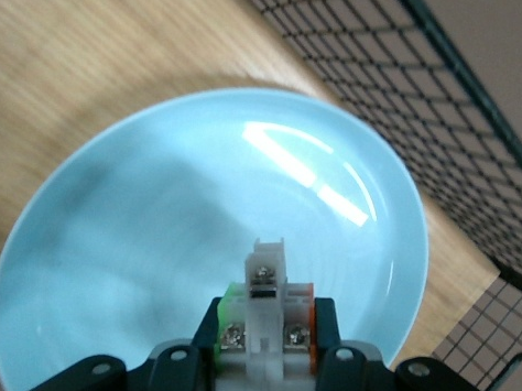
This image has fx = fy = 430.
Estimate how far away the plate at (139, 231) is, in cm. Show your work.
True size ≈ 17.4 cm
Edges: (1, 254), (423, 215)
Size in pixels = sqrt((423 - 1)^2 + (254 - 215)^2) = 424 px
Depth = focal length * true size / size in pixels = 430 * 17.4 / 424 = 17.6 cm
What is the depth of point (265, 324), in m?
0.123
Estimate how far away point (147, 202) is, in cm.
17.1
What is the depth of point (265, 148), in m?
0.181
